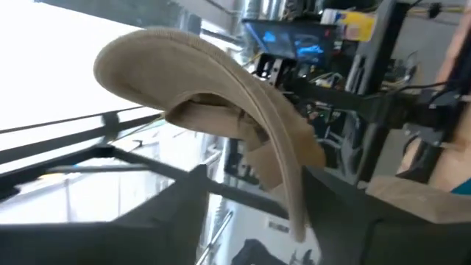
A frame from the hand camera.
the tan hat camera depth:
14.9cm
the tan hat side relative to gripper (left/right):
left
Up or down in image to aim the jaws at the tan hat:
up
